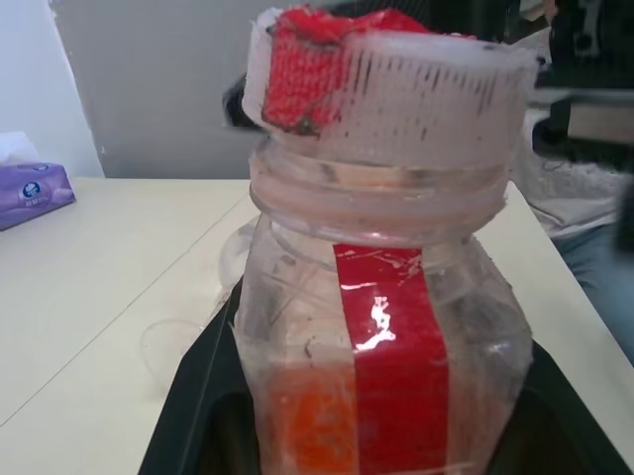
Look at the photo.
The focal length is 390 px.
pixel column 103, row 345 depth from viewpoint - 30.6 cm
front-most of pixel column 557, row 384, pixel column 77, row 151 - pixel column 557, row 384
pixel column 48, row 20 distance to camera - 68.8 cm
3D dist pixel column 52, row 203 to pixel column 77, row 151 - 22.8 cm
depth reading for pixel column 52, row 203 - 57.4 cm
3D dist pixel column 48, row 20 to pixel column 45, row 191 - 35.8 cm
